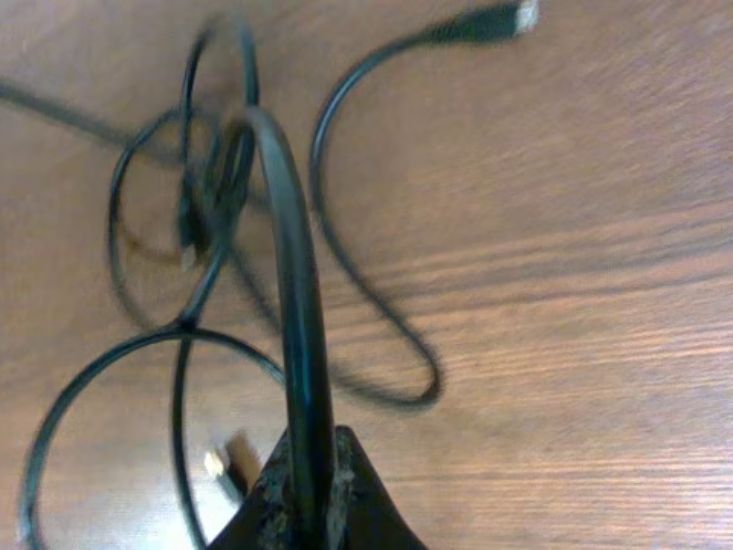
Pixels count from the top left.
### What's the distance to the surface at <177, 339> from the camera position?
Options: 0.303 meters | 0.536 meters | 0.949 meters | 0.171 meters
0.303 meters

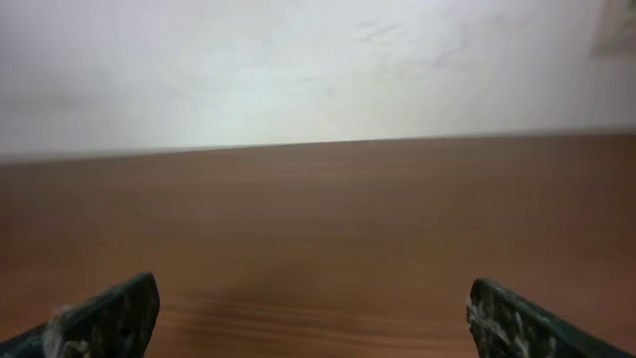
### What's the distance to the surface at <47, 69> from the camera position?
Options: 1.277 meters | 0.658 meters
0.658 meters

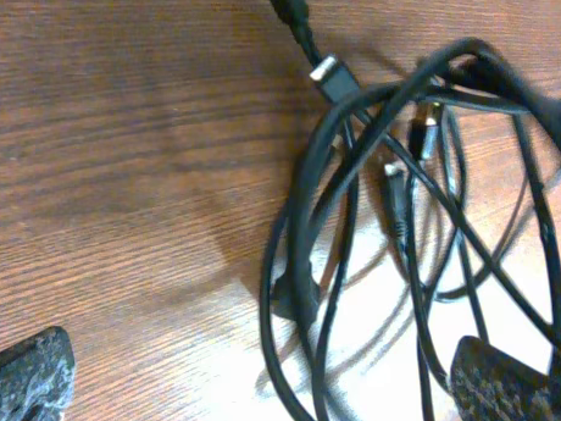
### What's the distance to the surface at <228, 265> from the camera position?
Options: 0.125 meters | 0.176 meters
0.176 meters

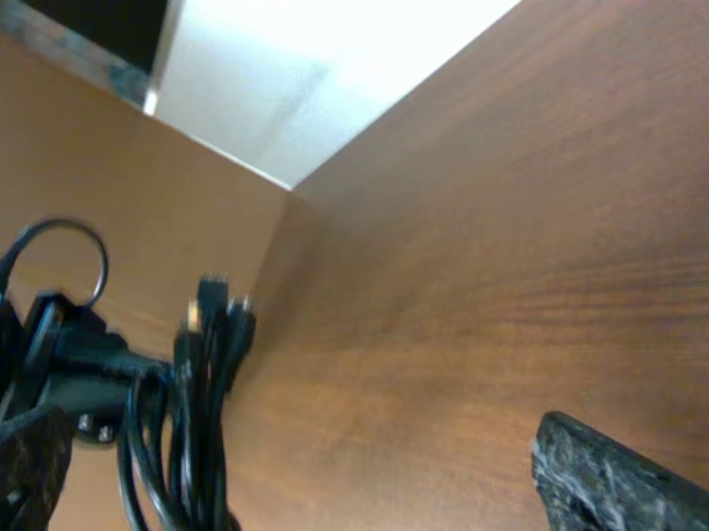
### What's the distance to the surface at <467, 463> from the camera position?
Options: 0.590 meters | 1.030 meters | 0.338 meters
0.338 meters

